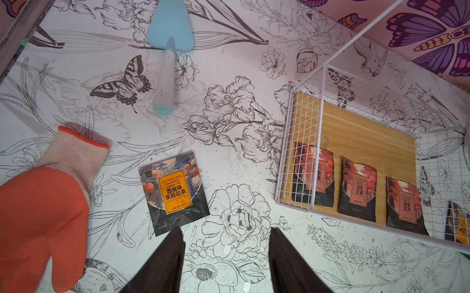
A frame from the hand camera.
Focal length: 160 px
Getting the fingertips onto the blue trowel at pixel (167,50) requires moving 9.4cm to the left, 9.3cm up and 23.2cm forward.
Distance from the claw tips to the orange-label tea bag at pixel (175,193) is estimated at 15.8cm.
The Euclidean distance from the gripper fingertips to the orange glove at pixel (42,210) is 24.4cm.
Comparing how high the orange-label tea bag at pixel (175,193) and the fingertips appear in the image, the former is higher.
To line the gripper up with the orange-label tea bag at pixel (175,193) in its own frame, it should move 7.4cm to the left and 7.6cm down.
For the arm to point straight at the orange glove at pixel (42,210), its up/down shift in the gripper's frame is 6.8cm down.
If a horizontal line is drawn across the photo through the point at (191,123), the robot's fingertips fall below it.
